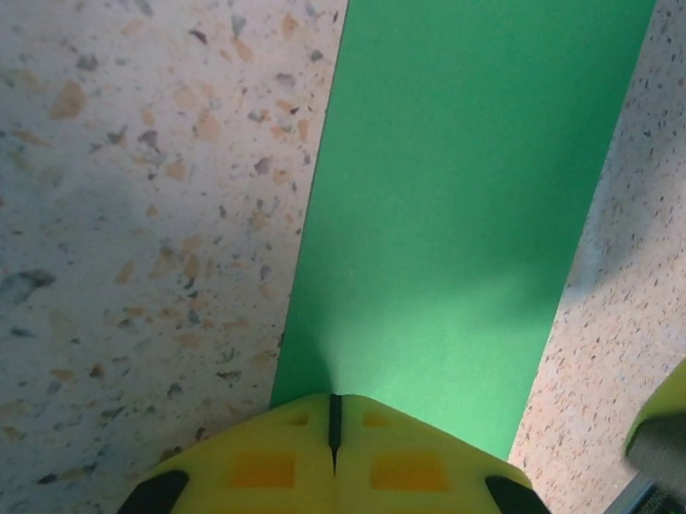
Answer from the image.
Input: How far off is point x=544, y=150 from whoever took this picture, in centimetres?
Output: It's 11.5 centimetres away.
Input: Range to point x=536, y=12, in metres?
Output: Roughly 0.096 metres.
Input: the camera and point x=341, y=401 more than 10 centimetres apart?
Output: no
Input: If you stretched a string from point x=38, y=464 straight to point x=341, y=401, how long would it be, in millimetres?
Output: Around 47 millimetres.
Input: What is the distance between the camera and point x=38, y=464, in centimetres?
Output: Point x=38, y=464 sits about 6.2 centimetres away.
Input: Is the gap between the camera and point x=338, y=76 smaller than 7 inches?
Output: yes
